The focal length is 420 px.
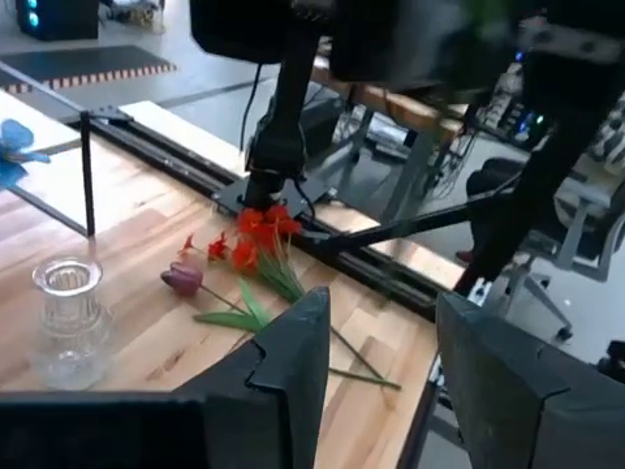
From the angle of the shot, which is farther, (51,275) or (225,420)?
(51,275)

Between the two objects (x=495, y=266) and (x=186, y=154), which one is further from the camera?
(x=186, y=154)

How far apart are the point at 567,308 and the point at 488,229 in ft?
7.167

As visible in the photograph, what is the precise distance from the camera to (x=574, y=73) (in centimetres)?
18.2

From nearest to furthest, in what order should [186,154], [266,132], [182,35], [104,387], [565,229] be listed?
[104,387], [266,132], [186,154], [565,229], [182,35]

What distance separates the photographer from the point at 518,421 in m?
0.063

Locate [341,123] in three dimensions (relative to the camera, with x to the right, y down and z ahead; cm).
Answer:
(20.1, -74.5, 282.6)

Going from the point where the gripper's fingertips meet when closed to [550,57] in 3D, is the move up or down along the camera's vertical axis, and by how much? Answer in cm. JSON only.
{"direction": "up", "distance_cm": 10.1}

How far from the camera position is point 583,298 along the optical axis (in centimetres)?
241.8

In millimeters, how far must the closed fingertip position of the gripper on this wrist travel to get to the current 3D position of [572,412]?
59

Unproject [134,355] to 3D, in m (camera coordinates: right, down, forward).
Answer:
(-0.191, 0.131, 0.474)

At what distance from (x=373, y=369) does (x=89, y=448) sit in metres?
0.529

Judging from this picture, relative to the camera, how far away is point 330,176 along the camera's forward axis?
251.2 cm

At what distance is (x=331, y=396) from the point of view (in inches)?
19.28

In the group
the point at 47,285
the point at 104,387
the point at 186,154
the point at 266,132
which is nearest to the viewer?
the point at 47,285

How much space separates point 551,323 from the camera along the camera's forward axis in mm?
2121

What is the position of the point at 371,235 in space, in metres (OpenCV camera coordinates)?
(0.089, 0.001, 0.623)

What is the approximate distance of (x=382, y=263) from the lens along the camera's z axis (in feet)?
2.283

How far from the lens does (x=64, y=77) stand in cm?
273.5

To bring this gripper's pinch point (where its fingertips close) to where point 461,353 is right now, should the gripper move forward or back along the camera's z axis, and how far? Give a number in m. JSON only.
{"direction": "back", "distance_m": 0.022}

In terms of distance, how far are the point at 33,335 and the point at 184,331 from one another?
0.148 m

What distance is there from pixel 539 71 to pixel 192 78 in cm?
344.4

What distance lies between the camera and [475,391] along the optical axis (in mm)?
79

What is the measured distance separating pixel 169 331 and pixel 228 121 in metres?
2.585

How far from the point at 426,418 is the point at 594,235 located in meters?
1.646

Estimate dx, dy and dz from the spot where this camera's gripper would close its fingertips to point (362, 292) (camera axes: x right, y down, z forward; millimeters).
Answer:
(58, 70, 543)

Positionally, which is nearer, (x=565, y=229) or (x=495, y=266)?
(x=495, y=266)
